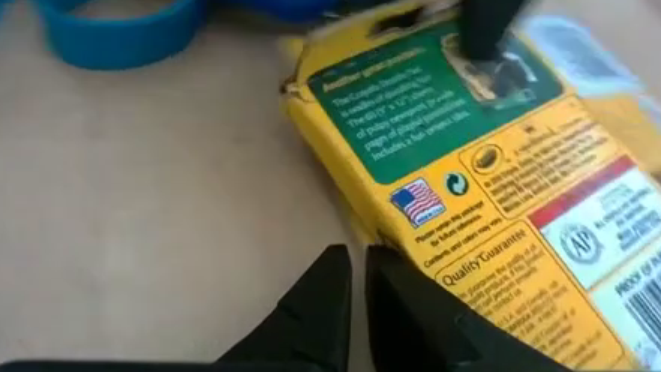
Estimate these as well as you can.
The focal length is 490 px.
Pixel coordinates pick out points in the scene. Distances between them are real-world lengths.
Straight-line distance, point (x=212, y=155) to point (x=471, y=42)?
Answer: Measured point to point, point (x=212, y=155) and point (x=471, y=42) are 3.0 inches apart.
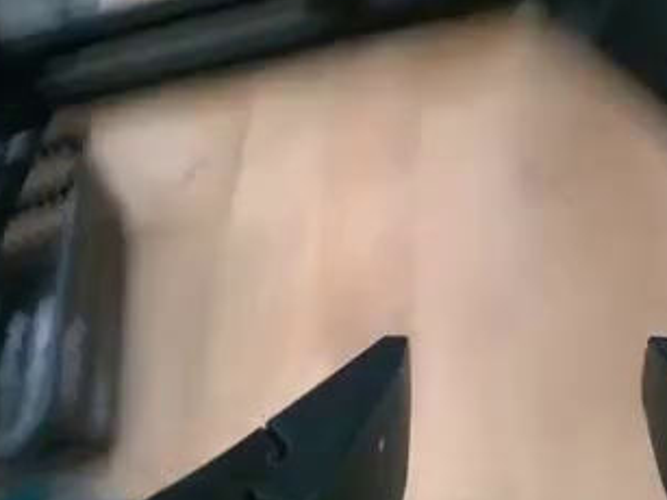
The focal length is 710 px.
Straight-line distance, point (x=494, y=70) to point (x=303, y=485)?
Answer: Measured point to point, point (x=494, y=70) and point (x=303, y=485) are 12.3 inches apart.
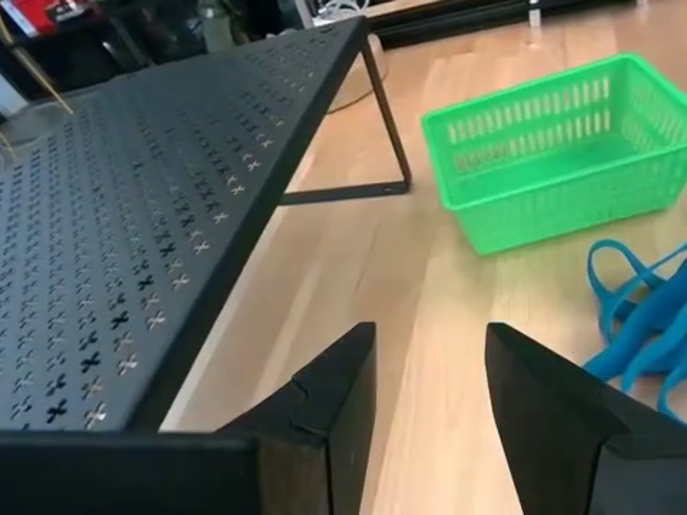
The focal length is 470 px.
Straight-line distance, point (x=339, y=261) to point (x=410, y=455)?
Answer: Measured point to point, point (x=339, y=261) and point (x=410, y=455) are 9.2 inches apart.
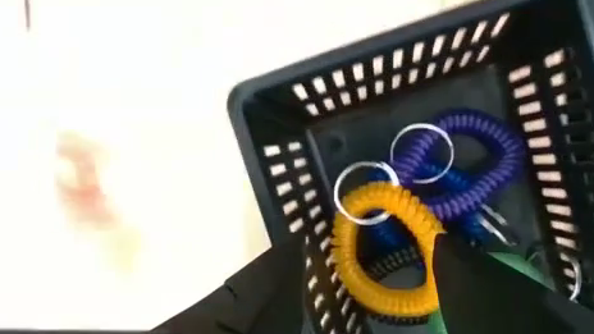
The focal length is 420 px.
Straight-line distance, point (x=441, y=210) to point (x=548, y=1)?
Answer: Measured point to point, point (x=441, y=210) and point (x=548, y=1) are 3.8 inches apart.
